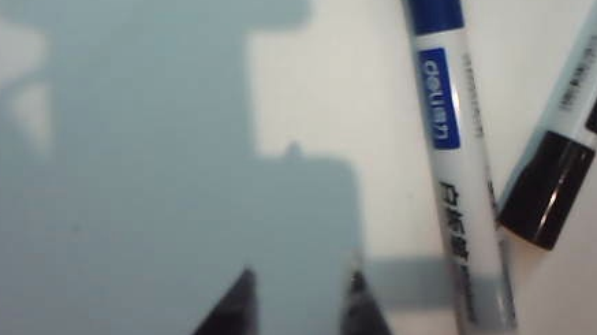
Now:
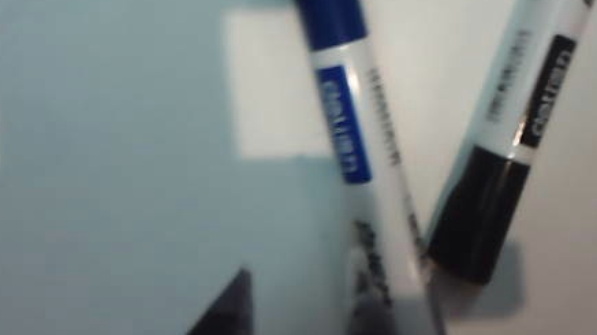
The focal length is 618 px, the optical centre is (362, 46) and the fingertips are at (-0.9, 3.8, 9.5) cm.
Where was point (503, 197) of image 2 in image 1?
[570, 176]
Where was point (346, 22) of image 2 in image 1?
[447, 13]
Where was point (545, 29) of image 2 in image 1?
out of view
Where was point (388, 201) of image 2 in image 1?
[471, 167]
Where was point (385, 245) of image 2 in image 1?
[466, 205]
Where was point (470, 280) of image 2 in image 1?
[536, 245]
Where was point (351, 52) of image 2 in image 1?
[450, 38]
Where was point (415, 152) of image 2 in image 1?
[496, 131]
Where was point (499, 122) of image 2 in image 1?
[571, 111]
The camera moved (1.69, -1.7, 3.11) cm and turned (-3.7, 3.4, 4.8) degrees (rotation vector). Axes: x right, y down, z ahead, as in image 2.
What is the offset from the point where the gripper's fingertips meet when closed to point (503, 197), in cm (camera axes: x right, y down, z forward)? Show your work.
Same point in image 1: (570, 176)
Lens distortion: small
With the camera's turn undone = (570, 176) rotated by (3.7, -3.4, -4.8) degrees = (536, 117)
Disparity in y = 117 - 197 = -80 px
Pixels from centre = 117 - 46 = 71 px
Depth = (focal length * move down - pixels from centre * move ahead) / disparity = (618 * (-1.7) - 71 * 3.11) / (-80) = (-1050.6 - 220.81) / (-80) = -1271.41 / (-80) = 15.9 cm
Right of the camera = (x - centre x) * depth / focal length = (503 - 362) * 15.9 / 618 = 3.6 cm
Down from the camera = (y - centre y) * depth / focal length = (197 - 46) * 15.9 / 618 = 3.9 cm
Offset = (right, down, depth) - fingertips = (3.6, 3.9, 15.9) - (-0.9, 3.8, 9.5) = (4.5, 0.1, 6.4) cm
Would the fingertips close on that exact spot? no
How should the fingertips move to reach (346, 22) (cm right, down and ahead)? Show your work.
Same point in image 1: (447, 13)
Lens distortion: small
With the camera's turn undone = (447, 13) rotated by (3.7, -3.4, -4.8) degrees = (406, -32)
Disparity in x = 406 - 346 = 60 px
Pixels from centre = 406 - 362 = 44 px
Depth = (focal length * move right - pixels from centre * move ahead) / disparity = (618 * 1.69 - 44 * 3.11) / 60 = (1044.42 - 136.84) / 60 = 907.58 / 60 = 15.1 cm
Right of the camera = (x - centre x) * depth / focal length = (346 - 362) * 15.1 / 618 = -0.4 cm
Down from the camera = (y - centre y) * depth / focal length = (22 - 46) * 15.1 / 618 = -0.6 cm
Offset = (right, down, depth) - fingertips = (-0.4, -0.6, 15.1) - (-0.9, 3.8, 9.5) = (0.5, -4.4, 5.6) cm
Would the fingertips close on that exact spot? no
